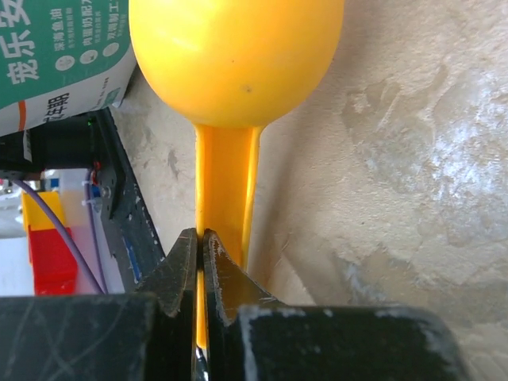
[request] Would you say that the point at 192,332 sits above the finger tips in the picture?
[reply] no
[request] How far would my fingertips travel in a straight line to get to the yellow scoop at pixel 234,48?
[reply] ~3.5 inches
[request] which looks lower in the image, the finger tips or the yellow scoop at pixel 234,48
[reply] the finger tips
